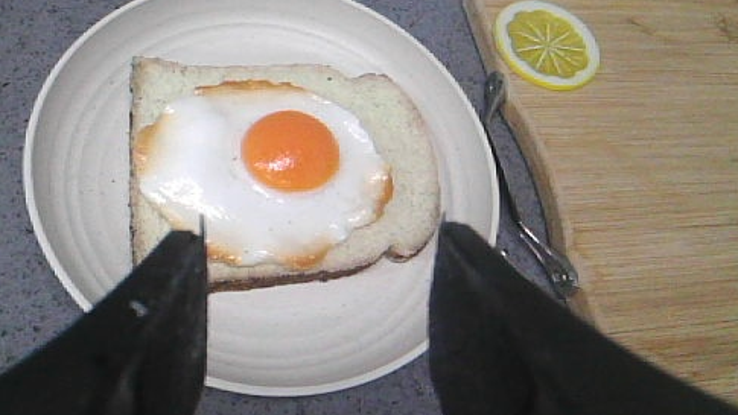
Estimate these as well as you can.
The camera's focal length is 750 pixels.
Prompt: For a robot that picked up the egg, which way would it carry it to reach the cutting board near (665, 164), left or right in the frame?
Response: right

Prompt: Which horizontal direction in the frame should the gripper slide to get away from the bread?
Response: left

Prompt: In the image, to move the bread to the cutting board near (665, 164), is the direction down or up?
Response: up

Prompt: Hey, if I nudge the gripper 8 centimeters forward, are the fingertips going to end up past the egg? Answer yes or no.
Response: no

Prompt: Which way in the image, up or down, should the robot move the bread to put it at the egg?
Response: up

